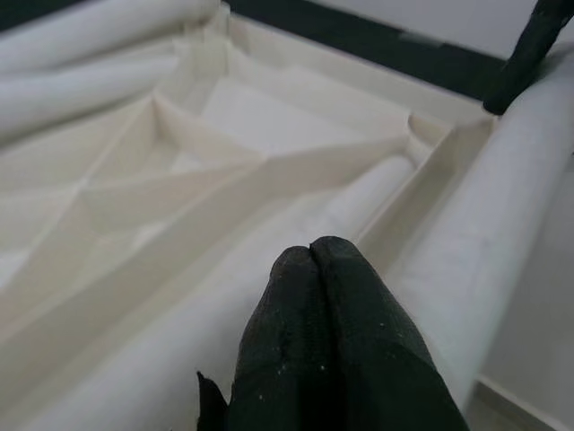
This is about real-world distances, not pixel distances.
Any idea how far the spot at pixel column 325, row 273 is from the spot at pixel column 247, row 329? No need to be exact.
approx. 2 cm
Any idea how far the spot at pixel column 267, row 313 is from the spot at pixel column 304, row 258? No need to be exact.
approx. 2 cm
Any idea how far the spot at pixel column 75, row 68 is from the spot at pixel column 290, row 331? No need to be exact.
approx. 25 cm
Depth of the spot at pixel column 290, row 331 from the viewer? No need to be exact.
approx. 6 cm
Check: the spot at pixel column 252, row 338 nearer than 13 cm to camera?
yes
